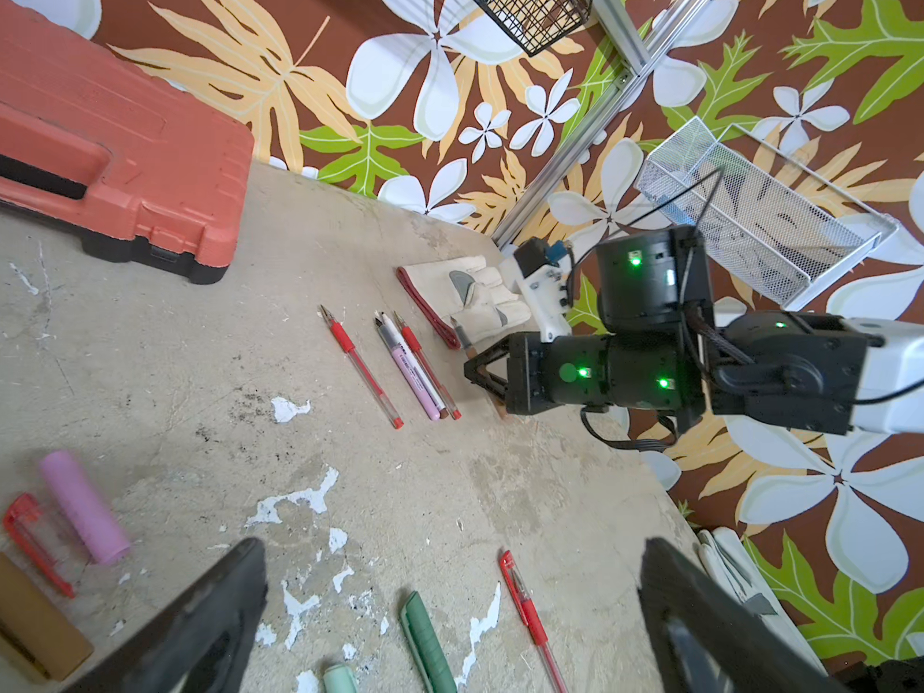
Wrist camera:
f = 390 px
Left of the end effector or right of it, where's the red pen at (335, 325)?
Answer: Left.
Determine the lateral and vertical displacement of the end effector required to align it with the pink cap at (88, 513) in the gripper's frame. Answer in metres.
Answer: 0.172 metres left; 0.063 metres down.
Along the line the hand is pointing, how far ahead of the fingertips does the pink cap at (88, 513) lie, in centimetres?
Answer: 7.2 centimetres.
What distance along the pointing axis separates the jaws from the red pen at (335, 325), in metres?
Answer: 0.280 metres.
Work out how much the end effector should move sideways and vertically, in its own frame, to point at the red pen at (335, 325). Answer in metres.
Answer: 0.110 metres left; 0.066 metres down.
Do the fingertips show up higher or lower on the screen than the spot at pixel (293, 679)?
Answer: Higher.
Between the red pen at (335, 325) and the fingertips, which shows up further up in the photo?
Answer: The red pen at (335, 325).
